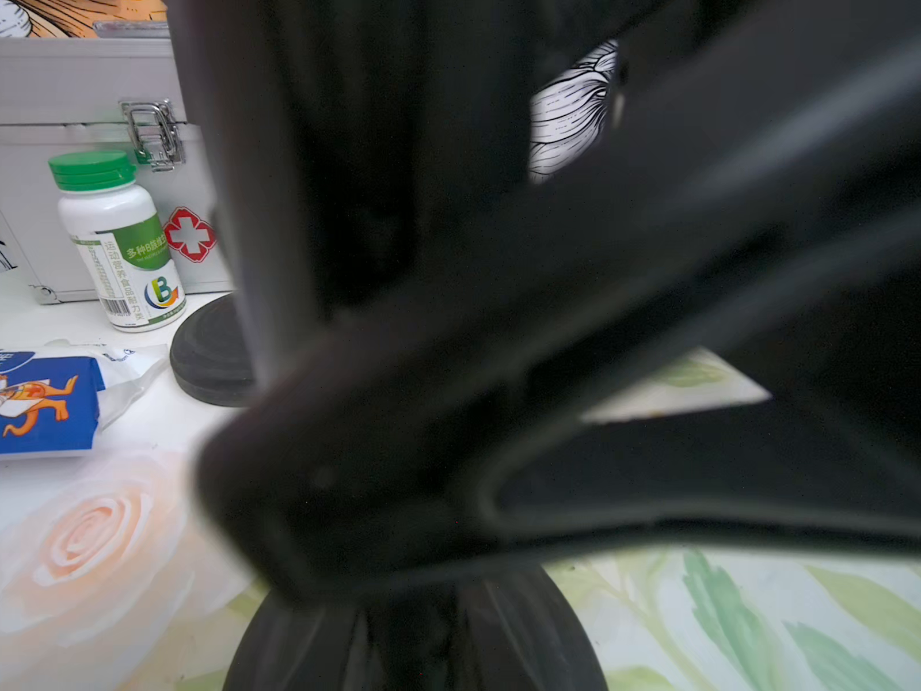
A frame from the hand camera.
Q: How much approach distance remains between the fingertips and the green cap? (in centimeters)
A: 18.7 cm
Q: In which lateral direction, left or right, does the green cap sit relative to the gripper?
A: left
Q: The green cap: how far above or below the gripper axis, as the wrist camera sees it? (in centimeters)
A: up by 6.5 cm
